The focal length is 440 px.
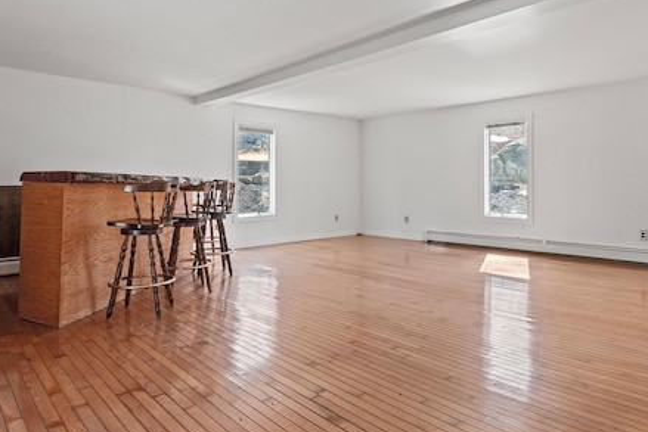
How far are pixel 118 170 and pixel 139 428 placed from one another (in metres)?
4.99

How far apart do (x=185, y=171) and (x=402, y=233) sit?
420cm

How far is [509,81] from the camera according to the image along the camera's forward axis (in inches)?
221

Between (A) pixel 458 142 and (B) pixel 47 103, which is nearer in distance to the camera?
(B) pixel 47 103

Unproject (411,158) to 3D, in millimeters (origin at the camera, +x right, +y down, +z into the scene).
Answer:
(1711, -1130, 8344)

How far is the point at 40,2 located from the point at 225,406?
3.34 meters

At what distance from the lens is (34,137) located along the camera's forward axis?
560 centimetres

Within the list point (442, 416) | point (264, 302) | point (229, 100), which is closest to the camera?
point (442, 416)

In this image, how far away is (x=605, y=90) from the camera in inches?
223

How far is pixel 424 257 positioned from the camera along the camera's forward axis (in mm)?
6373

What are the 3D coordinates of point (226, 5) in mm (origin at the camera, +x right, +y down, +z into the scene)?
(-763, -1676, 3427)

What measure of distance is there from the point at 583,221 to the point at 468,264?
75.4 inches

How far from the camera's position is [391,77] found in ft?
18.0

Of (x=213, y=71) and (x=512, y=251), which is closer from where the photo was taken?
(x=213, y=71)

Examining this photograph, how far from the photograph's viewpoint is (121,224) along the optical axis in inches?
136

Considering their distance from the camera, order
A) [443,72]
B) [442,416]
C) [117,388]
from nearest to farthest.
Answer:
[442,416]
[117,388]
[443,72]

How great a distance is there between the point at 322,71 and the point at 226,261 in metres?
2.63

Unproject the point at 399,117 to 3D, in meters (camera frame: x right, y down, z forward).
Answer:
(1.51, -1.97, 8.49)

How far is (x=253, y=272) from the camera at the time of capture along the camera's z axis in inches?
214

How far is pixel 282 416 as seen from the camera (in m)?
2.04

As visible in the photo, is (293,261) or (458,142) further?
(458,142)

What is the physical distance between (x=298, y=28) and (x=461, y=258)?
392cm

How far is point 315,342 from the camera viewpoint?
2.97 m
